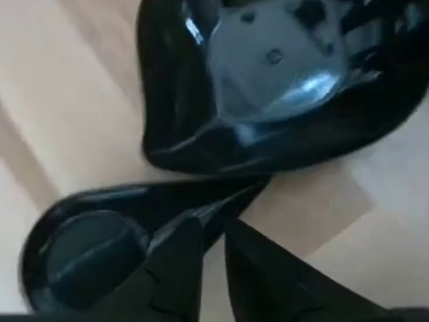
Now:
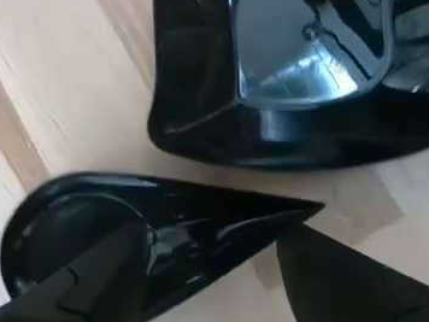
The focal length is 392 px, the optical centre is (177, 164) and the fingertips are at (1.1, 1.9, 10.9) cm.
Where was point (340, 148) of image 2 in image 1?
[310, 148]
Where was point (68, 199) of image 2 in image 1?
[73, 221]
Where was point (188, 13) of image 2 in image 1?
[164, 54]
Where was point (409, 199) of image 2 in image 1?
[378, 188]
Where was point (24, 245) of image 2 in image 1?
[42, 262]
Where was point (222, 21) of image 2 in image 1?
[193, 57]
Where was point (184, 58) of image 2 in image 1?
[167, 91]
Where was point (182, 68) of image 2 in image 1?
[166, 99]
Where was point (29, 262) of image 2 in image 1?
[48, 276]
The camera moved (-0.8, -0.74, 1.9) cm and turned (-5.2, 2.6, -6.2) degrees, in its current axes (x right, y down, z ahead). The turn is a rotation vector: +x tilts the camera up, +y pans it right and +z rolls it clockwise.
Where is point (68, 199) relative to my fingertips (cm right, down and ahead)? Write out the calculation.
Same point in image 1: (73, 221)
Lens distortion: small
Corrected for the turn = (73, 221) rotated by (5.2, -2.6, 6.2) degrees = (51, 173)
Parallax in y = 173 − 199 = -26 px
Pixels from centre = 173 − 164 = 9 px
Depth = (focal length × move down − pixels from centre × move ahead) / parallax = (392 × (-0.74) − 9 × 1.9) / (-26) = (-290.08 − 17.1) / (-26) = -307.18 / (-26) = 11.8 cm
Right of the camera = (x − centre x) × depth / focal length = (68 − 177) × 11.8 / 392 = -3.3 cm
Down from the camera = (y − centre y) × depth / focal length = (199 − 164) × 11.8 / 392 = 1.1 cm
From the fingertips = (right, down, depth) − fingertips = (-3.3, 1.1, 11.8) − (1.1, 1.9, 10.9) = (-4.4, -0.8, 0.9) cm
Would closing now pinch that exact spot? maybe
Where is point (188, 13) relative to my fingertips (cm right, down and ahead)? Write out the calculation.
Same point in image 1: (164, 54)
Lens distortion: small
Corrected for the turn = (164, 54) rotated by (5.2, -2.6, 6.2) degrees = (160, 13)
Parallax in x = 160 − 188 = -28 px
Pixels from centre = 160 − 177 = -17 px
Depth = (focal length × move right − pixels from centre × move ahead) / parallax = (392 × (-0.8) − (-17) × 1.9) / (-28) = (-313.6 − (-32.3)) / (-28) = -281.3 / (-28) = 10.0 cm
Right of the camera = (x − centre x) × depth / focal length = (188 − 177) × 10.0 / 392 = 0.3 cm
Down from the camera = (y − centre y) × depth / focal length = (13 − 164) × 10.0 / 392 = -3.9 cm
From the fingertips = (right, down, depth) − fingertips = (0.3, -3.9, 10.0) − (1.1, 1.9, 10.9) = (-0.8, -5.8, -0.9) cm
Would closing now pinch that exact spot? no
